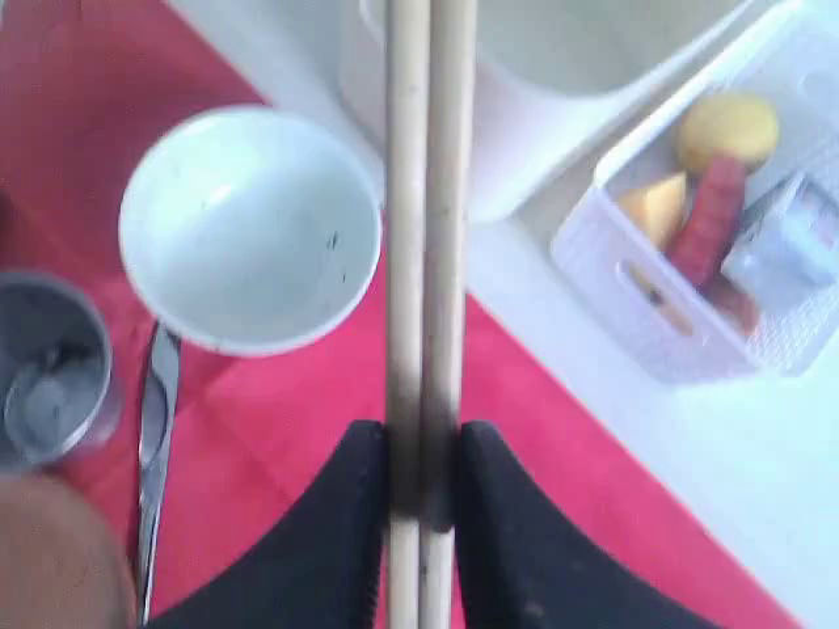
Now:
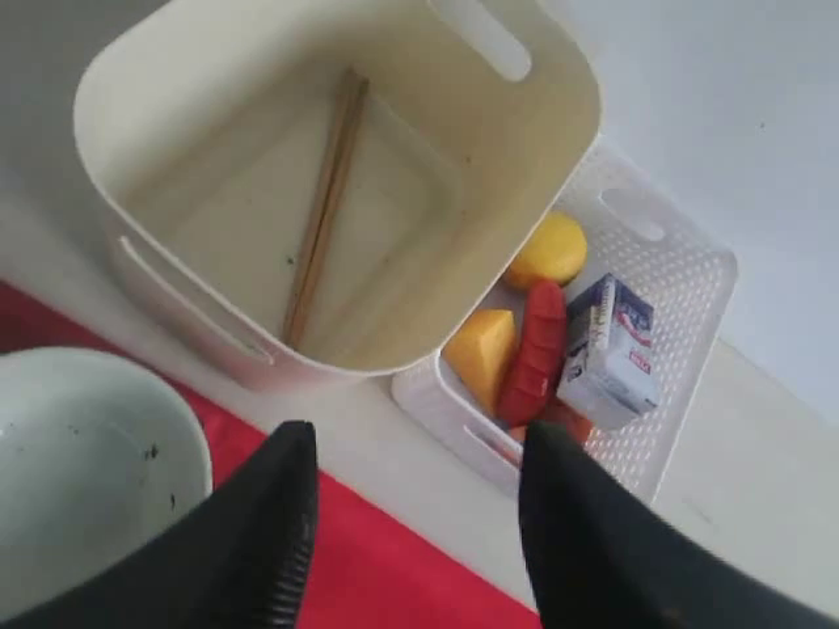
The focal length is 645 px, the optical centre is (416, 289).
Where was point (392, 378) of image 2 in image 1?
[552, 236]
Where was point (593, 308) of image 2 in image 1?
[774, 193]
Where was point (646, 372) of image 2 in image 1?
[828, 249]
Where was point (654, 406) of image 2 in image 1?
[831, 284]
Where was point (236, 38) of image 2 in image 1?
out of view
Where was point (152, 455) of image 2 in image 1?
[333, 244]
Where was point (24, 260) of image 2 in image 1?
[259, 81]
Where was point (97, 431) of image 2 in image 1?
[295, 214]
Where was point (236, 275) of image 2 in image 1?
hidden
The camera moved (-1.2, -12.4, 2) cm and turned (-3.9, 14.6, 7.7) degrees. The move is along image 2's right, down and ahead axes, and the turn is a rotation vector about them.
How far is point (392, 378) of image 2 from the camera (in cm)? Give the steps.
Same point in image 1: (552, 236)
Lens distortion: small
With the camera's turn undone = (552, 236) rotated by (3.9, -14.6, -7.7) degrees = (375, 186)
Parallax in y = 186 - 378 = -192 px
Pixels from centre = 186 - 289 = -103 px
Depth = (focal length * move down - pixels from centre * move ahead) / parallax = (645 * (-12.4) - (-103) * 2) / (-192) = (-7998 - (-206)) / (-192) = -7792 / (-192) = 40.6 cm
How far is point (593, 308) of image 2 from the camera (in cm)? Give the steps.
Same point in image 1: (774, 193)
Lens distortion: small
With the camera's turn undone = (774, 193) rotated by (3.9, -14.6, -7.7) degrees = (569, 126)
Parallax in y = 126 - 308 = -182 px
Pixels from centre = 126 - 289 = -163 px
Depth = (focal length * move down - pixels from centre * move ahead) / parallax = (645 * (-12.4) - (-163) * 2) / (-182) = (-7998 - (-326)) / (-182) = -7672 / (-182) = 42.2 cm
